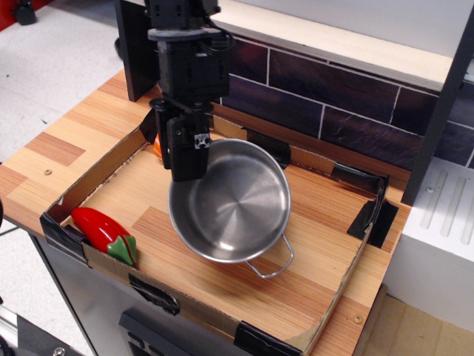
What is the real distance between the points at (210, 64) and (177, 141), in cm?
6.1
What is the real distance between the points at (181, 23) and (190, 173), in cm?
11.0
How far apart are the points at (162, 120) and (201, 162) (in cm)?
4.7
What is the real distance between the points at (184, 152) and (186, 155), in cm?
0.3
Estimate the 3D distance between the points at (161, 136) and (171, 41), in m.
0.08
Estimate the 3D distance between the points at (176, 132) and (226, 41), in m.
0.07
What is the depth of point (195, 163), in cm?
34.7
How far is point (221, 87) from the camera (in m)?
0.34
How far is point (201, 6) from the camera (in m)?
0.31
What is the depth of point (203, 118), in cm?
30.4
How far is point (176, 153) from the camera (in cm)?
33.0
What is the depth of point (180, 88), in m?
0.32
